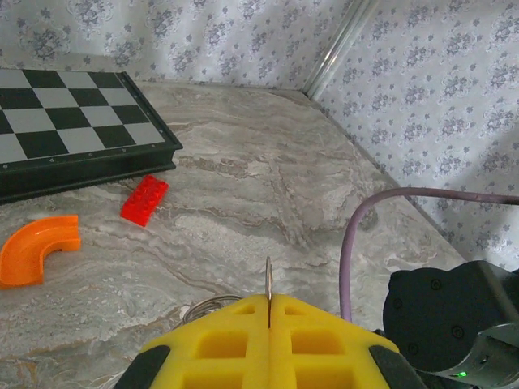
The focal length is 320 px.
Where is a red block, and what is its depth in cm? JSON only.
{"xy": [138, 210], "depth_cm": 36.9}
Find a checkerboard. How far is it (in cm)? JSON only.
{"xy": [73, 121], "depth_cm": 38.5}
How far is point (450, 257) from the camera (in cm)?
64.0
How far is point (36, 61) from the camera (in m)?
0.48
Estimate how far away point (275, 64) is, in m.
0.79
